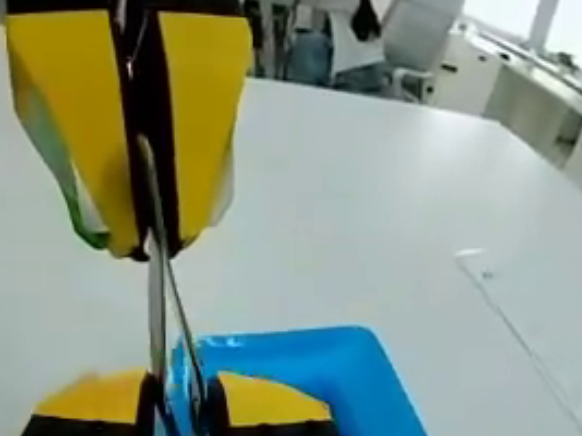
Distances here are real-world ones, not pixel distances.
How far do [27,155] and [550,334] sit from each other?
553 millimetres

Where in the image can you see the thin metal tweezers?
(164, 330)

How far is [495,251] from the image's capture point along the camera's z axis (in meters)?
0.518

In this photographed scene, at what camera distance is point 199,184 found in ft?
0.292

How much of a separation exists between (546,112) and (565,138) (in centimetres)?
50.8

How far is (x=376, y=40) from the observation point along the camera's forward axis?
2.158 meters

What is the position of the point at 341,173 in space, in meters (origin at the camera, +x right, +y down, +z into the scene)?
(0.061, -0.052, 0.552)

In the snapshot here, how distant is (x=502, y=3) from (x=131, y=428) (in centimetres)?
563.8

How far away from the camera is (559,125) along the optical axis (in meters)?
3.118

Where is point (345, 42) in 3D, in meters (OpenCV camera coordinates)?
(0.291, -0.838, 2.127)

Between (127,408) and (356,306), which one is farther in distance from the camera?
(356,306)

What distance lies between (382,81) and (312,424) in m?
2.245

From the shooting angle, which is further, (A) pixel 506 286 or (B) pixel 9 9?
(A) pixel 506 286

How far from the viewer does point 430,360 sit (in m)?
0.341

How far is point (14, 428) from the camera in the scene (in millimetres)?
190

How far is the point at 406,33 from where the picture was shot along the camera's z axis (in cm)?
223.3

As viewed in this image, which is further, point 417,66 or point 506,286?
point 417,66

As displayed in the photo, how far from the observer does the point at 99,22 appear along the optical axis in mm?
84
